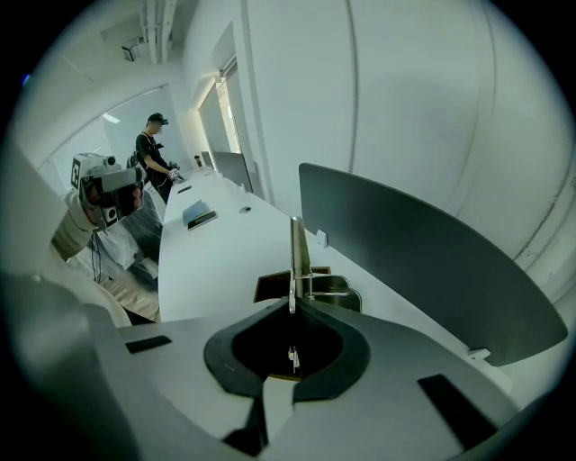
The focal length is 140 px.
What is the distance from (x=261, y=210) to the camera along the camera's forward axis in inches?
26.10

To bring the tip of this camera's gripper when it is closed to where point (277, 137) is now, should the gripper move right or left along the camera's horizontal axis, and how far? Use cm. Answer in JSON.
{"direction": "left", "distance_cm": 4.2}

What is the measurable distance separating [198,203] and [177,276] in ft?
1.769

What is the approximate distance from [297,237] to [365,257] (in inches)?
11.17

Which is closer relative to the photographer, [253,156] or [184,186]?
[253,156]

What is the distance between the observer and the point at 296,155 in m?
0.496

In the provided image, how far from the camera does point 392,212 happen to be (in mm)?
217

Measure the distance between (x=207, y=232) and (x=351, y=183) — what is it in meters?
0.613

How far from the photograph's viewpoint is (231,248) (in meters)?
0.491

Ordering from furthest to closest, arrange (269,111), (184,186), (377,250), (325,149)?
(184,186) > (269,111) > (325,149) > (377,250)

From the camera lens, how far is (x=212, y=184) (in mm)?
1097

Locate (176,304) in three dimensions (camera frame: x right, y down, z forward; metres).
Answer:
(-0.359, 0.236, 0.328)

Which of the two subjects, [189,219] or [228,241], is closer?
[228,241]

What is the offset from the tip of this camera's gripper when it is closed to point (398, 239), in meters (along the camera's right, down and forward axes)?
(0.229, -0.037, 0.124)

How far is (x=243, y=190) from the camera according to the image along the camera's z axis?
2.769 feet

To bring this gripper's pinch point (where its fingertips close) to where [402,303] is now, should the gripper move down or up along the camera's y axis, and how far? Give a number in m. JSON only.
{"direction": "down", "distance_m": 0.140}

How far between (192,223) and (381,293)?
2.830 feet

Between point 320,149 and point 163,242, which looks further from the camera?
point 163,242

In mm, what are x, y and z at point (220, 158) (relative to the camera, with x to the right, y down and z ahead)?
(-576, -605, 986)

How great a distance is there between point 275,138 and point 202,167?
76.97 inches

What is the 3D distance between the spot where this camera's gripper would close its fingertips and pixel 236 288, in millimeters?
324

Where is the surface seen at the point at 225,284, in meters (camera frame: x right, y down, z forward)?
(-0.196, 0.164, 0.382)

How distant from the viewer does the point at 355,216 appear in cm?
29.5

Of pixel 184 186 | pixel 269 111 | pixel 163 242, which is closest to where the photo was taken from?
pixel 269 111

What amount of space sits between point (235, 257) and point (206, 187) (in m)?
0.925

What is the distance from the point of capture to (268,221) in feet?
1.923

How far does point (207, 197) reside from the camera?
0.883 m
